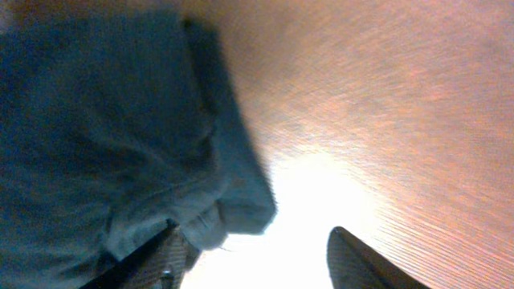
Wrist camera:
The planar move that aligns the end effector with the navy garment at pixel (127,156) is 6.9 centimeters to the left and 0.6 centimeters up.
Along the tool axis, the navy garment sits beyond the tool tip by 5.2 centimeters.
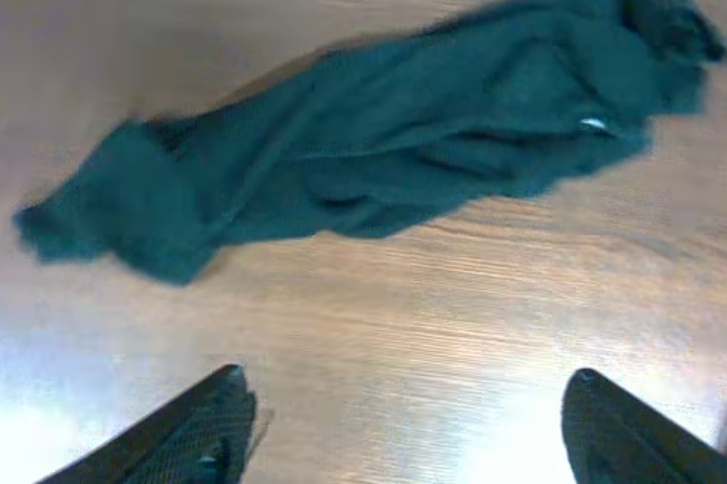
The planar move that aligns the end effector with the dark fabric at pixel (493,105) is 6.0 centimeters to the right and 0.1 centimeters up.
Along the tool axis, the dark fabric at pixel (493,105) sits beyond the tool tip by 27.1 centimeters.
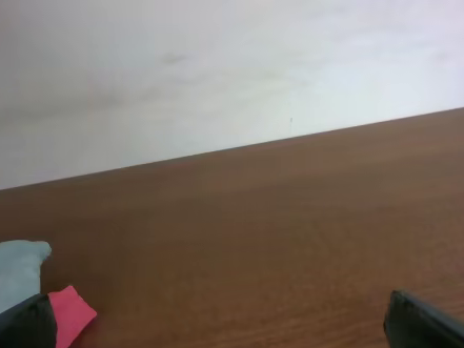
Along the tool axis, the grey garment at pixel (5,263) sits beyond the tool tip by 19.3 centimeters.
